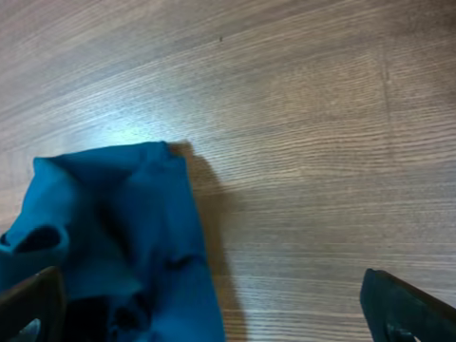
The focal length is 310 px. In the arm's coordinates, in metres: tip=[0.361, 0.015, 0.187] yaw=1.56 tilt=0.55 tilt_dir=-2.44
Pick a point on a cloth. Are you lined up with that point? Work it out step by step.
Cloth: pixel (105, 224)
Going straight down, the gripper lands at: (301, 205)
Offset right in the picture ≈ -0.185 m
Offset up in the picture ≈ -0.026 m
Picture right, in the arm's axes = (cos(yaw), sin(yaw)) = (cos(1.56), sin(1.56)) = (0.011, 1.000)
Picture up, in the arm's axes = (-sin(yaw), cos(yaw)) = (-1.000, 0.011)
Move = offset right × picture right + offset up × picture up = -0.185 × (0.011, 1.000) + (-0.026) × (-1.000, 0.011) = (0.024, -0.185) m
Target = tip + move = (0.361, 0.015) + (0.024, -0.185) = (0.385, -0.170) m
Distance to move = √(0.024² + (-0.185)²) = 0.187 m
Lined up (within 0.02 m)? 0.187 ≥ 0.02, so no
